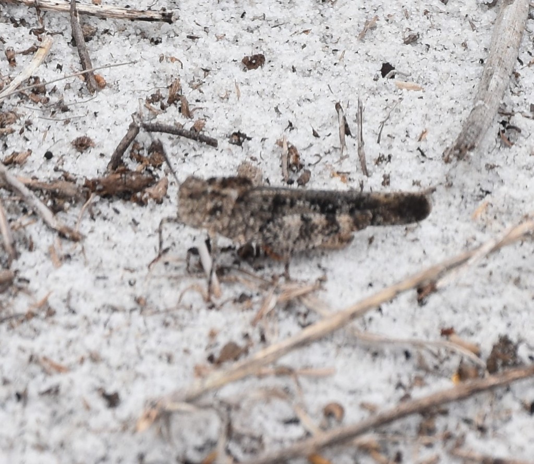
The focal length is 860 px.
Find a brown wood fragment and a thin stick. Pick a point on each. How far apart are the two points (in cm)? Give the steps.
Brown wood fragment: pixel (361, 138), depth ≈ 11.4 cm
Thin stick: pixel (387, 339), depth ≈ 9.2 cm
Difference across the image ≈ 2.4 cm
Depth difference = 11.4 - 9.2 = 2.2 cm
Total distance = √(difference across the image² + depth difference²) = √(2.4² + 2.2²) = 3.3 cm
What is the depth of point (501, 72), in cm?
12.1
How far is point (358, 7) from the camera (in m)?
0.135
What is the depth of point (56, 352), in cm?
9.2
